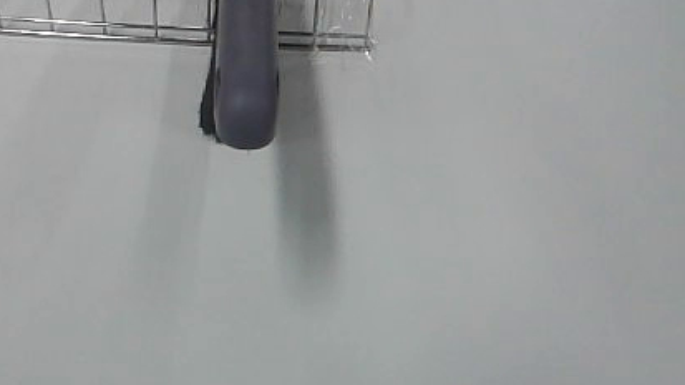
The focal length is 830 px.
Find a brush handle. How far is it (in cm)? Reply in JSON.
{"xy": [246, 35], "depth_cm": 35.4}
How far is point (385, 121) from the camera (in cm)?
53.4
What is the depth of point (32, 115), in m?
0.529
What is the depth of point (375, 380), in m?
0.409
